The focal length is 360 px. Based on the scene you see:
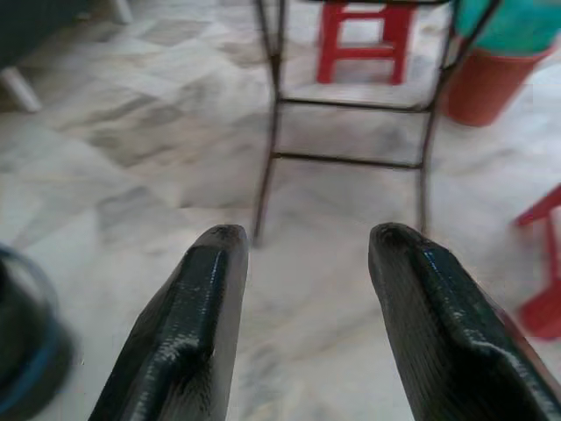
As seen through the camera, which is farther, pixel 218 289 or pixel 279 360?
pixel 279 360

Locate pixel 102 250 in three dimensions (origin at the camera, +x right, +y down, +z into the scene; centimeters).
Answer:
(-47.3, 10.8, 90.9)

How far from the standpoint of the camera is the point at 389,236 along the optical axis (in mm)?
89

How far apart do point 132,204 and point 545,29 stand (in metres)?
1.188

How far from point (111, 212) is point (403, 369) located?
40.71 inches

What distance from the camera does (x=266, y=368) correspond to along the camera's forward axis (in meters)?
0.747

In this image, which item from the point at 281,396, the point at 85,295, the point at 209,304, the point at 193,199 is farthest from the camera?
the point at 193,199

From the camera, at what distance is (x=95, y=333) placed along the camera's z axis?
31.64 inches

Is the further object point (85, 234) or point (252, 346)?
point (85, 234)

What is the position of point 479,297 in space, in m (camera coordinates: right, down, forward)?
(0.034, 0.016, 0.062)

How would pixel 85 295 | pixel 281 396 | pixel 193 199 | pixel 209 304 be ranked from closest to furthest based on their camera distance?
pixel 209 304 → pixel 281 396 → pixel 85 295 → pixel 193 199

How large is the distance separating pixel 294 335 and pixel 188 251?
30.33 inches

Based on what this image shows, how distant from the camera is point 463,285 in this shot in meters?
0.065

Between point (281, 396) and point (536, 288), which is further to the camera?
point (536, 288)

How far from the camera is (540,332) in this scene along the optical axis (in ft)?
2.568

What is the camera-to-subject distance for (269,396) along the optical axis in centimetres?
71.2

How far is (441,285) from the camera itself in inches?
2.56

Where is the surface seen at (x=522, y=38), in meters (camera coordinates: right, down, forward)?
(0.625, -0.447, 0.923)

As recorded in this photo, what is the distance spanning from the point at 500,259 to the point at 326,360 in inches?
20.11

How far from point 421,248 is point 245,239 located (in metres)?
0.048

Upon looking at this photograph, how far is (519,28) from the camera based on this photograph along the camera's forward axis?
91.0cm

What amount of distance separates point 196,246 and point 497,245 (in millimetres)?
1009

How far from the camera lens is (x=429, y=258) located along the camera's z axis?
72 millimetres
